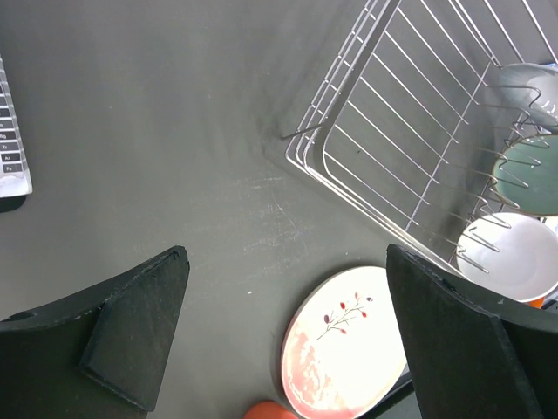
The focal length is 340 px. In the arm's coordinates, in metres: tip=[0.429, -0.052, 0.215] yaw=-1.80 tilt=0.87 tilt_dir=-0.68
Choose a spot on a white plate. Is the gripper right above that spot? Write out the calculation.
White plate: pixel (521, 270)
Going straight down, the gripper lands at: (192, 210)
Gap right in the picture ≈ 0.403 m
Gap up in the picture ≈ -0.092 m
Picture right, in the arm's axes = (cos(yaw), sin(yaw)) = (cos(-1.80), sin(-1.80)) = (-0.227, -0.974)
Picture up, in the arm's axes = (-sin(yaw), cos(yaw)) = (0.974, -0.227)
Move = gap right × picture right + gap up × picture up = 0.403 × (-0.227, -0.974) + (-0.092) × (0.974, -0.227) = (-0.181, -0.372) m
New position = tip + move = (0.429, -0.052) + (-0.181, -0.372) = (0.248, -0.424) m
Length of the move = √((-0.181)² + (-0.372)²) = 0.414 m
Lined up (within 0.02 m)? 0.414 ≥ 0.02, so no
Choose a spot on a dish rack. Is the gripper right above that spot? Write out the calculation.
Dish rack: pixel (405, 128)
Going straight down, the gripper lands at: (192, 210)
Gap right in the picture ≈ 0.267 m
Gap up in the picture ≈ 0.090 m
Picture right, in the arm's axes = (cos(yaw), sin(yaw)) = (cos(-1.80), sin(-1.80)) = (-0.227, -0.974)
Picture up, in the arm's axes = (-sin(yaw), cos(yaw)) = (0.974, -0.227)
Move = gap right × picture right + gap up × picture up = 0.267 × (-0.227, -0.974) + 0.090 × (0.974, -0.227) = (0.027, -0.280) m
New position = tip + move = (0.429, -0.052) + (0.027, -0.280) = (0.456, -0.332) m
Length of the move = √(0.027² + (-0.280)²) = 0.281 m
Lined up (within 0.02 m)? 0.281 ≥ 0.02, so no
